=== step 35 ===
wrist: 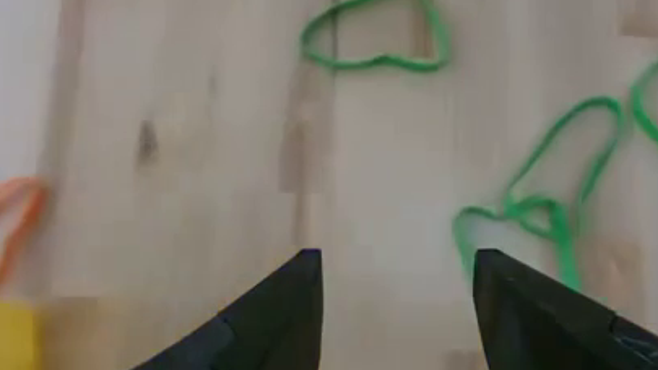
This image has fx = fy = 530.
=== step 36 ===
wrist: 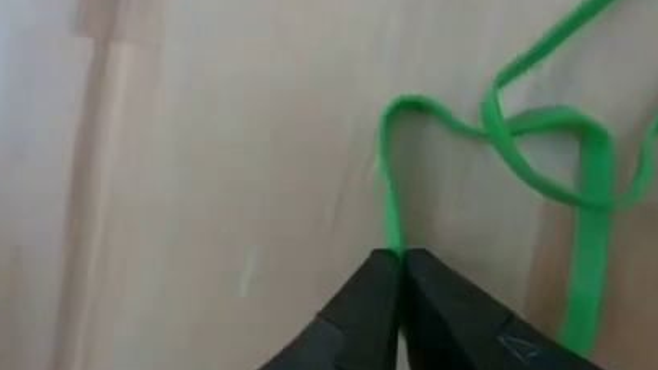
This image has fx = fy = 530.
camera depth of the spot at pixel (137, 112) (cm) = 12.0
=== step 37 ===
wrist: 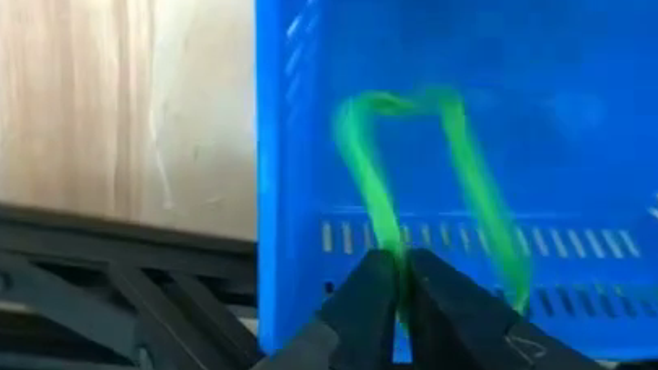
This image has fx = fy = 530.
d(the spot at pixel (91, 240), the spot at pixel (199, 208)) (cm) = 3.6
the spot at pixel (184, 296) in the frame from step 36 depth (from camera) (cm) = 11.8
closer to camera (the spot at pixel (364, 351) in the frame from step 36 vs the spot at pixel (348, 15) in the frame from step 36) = spot at pixel (364, 351) in the frame from step 36
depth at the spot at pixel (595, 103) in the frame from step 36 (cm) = 10.6
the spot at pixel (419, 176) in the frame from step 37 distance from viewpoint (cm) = 18.5
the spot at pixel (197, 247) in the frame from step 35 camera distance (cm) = 22.8
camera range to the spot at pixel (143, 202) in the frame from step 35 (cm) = 23.3
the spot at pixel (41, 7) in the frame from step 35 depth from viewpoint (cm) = 25.5
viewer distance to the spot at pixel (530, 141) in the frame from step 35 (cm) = 22.9
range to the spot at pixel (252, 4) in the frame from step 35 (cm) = 24.9
